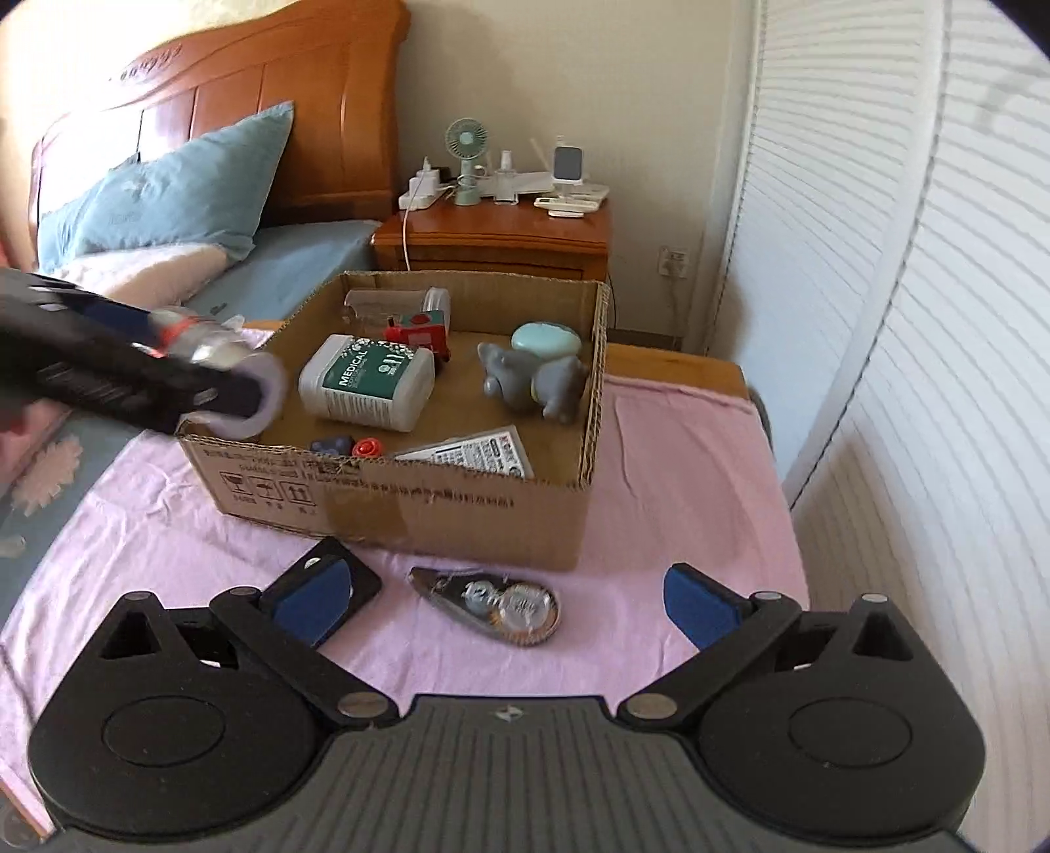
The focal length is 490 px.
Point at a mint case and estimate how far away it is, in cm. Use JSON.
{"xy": [545, 340], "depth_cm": 39.5}
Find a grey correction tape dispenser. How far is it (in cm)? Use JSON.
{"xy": [489, 604], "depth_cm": 25.3}
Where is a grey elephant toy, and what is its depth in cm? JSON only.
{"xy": [531, 381], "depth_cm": 32.4}
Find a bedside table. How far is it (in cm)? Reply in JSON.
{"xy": [492, 237], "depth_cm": 86.5}
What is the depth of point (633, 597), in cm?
26.3
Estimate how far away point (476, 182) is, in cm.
100.3
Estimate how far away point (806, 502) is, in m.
0.586
